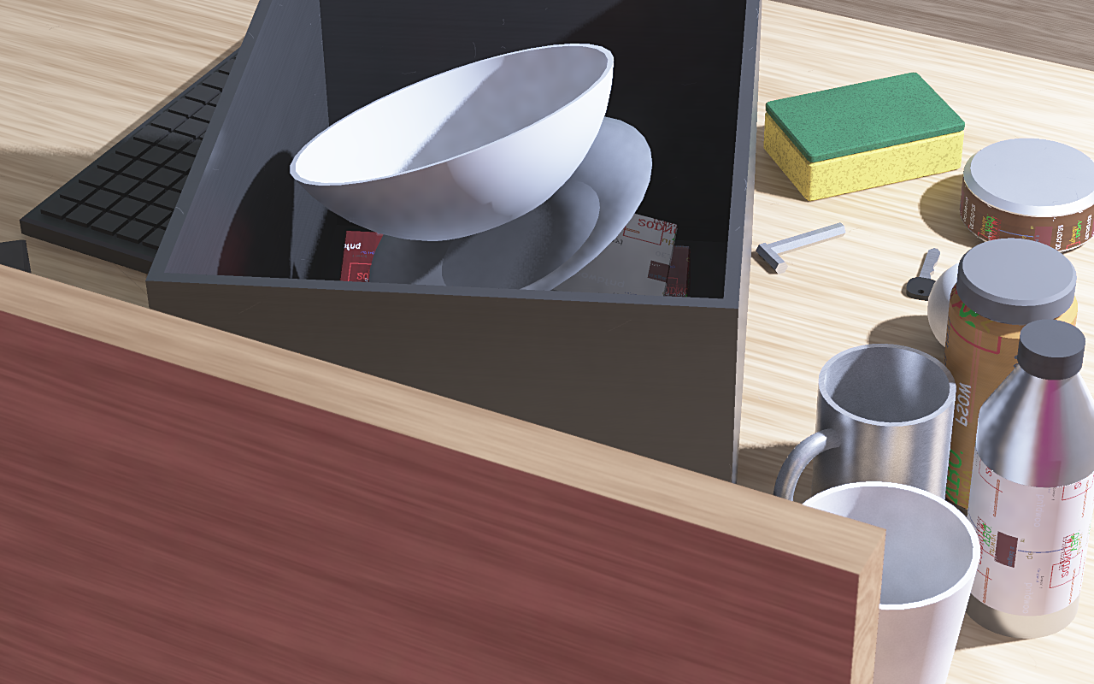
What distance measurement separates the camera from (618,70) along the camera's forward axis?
1430 millimetres

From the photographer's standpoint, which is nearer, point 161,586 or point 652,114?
point 161,586

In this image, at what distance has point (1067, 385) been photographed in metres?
1.144

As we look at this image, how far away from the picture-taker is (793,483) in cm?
121.4

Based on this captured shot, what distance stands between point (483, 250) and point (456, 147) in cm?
7.7

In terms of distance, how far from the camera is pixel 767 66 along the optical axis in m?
1.668

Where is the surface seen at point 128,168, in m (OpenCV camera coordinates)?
(-0.261, -0.108, 1.543)

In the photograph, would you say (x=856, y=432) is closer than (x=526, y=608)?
No

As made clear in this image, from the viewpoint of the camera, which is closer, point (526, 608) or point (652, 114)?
point (526, 608)

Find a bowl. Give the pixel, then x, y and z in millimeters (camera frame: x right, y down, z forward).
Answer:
[457, 128], at (-47, -113, 1310)

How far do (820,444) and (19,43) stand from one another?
0.747m

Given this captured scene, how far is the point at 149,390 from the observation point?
28.99 inches

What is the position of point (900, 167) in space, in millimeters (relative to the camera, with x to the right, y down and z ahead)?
(220, -109, 1540)

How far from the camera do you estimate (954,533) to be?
111.9 cm

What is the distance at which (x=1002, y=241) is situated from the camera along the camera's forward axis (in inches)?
49.09

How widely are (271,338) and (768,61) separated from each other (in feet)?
2.175

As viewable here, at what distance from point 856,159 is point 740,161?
0.379 metres

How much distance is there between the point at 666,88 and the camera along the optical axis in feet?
4.704

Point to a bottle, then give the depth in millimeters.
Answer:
(1033, 487), 1159 millimeters
